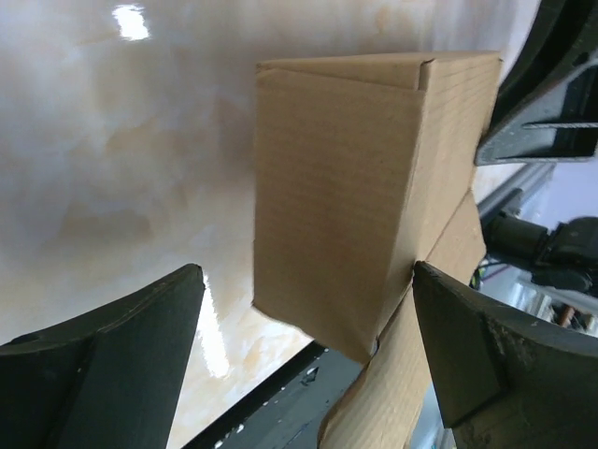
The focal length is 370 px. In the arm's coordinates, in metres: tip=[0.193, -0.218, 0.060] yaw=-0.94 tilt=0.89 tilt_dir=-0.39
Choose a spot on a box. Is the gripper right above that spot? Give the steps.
Box: at (366, 139)
Spot straight below the gripper: (306, 272)
Offset right in the picture ≈ -0.008 m (as if seen from straight overhead; perspective puts the point's pixel right of the landing spot)
Offset up in the picture ≈ 0.060 m
Picture right, in the arm's axes = (cos(yaw), sin(yaw)) = (cos(-0.94), sin(-0.94)) = (0.590, -0.808)
Picture up, in the arm's axes = (-sin(yaw), cos(yaw)) = (0.808, 0.590)
Move = offset right × picture right + offset up × picture up = -0.008 × (0.590, -0.808) + 0.060 × (0.808, 0.590) = (0.044, 0.042) m
Goal = tip + move = (0.193, -0.218) + (0.044, 0.042) = (0.237, -0.176) m
Distance to move = √(0.044² + 0.042²) = 0.061 m
Lined up (within 0.02 m)? 0.061 ≥ 0.02, so no
